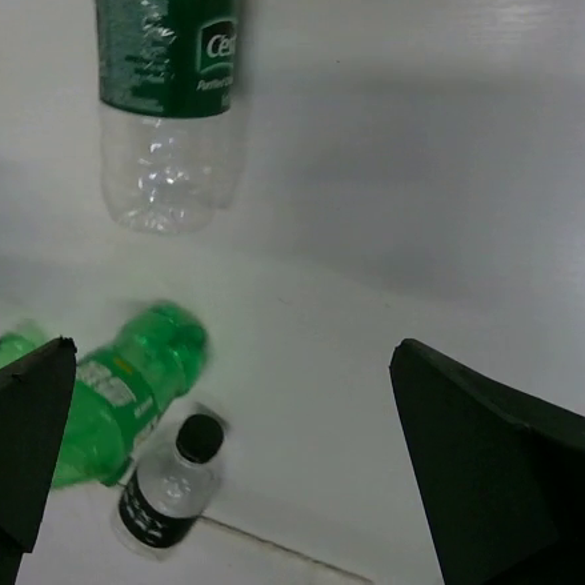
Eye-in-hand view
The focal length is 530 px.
**Question:** Moving the green bottle located at (x=131, y=377) toward the black-labelled bottle located at (x=172, y=485): up or down, as seen in the picture?
**Answer:** down

**Question:** Left or right in the image: which way should the green bottle located at (x=131, y=377) be moved to line up with the gripper?
**Answer:** right

**Question:** Hey, can you tell whether the gripper is left or right of the black-labelled bottle located at (x=172, y=485) in this picture?
**Answer:** right

